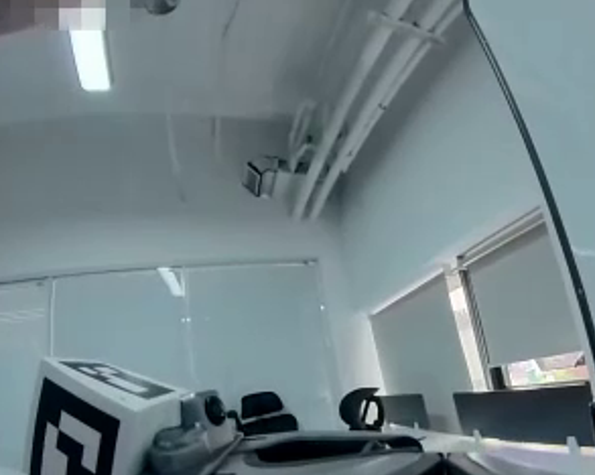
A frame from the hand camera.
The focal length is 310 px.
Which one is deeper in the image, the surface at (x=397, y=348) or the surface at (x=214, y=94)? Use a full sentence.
Out of the surface at (x=214, y=94) and the surface at (x=397, y=348), the one further from the camera is the surface at (x=214, y=94).
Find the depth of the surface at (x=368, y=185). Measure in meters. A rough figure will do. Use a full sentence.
The range from the camera to the surface at (x=368, y=185) is 2.6 meters.
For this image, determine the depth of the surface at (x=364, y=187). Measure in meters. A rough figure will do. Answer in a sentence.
The distance between the camera and the surface at (x=364, y=187) comes out to 2.6 meters.
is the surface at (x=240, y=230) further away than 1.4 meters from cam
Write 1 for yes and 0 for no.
1
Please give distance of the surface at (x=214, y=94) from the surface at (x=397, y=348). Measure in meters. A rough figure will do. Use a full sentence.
The surface at (x=214, y=94) and the surface at (x=397, y=348) sit about 2.7 meters from each other.
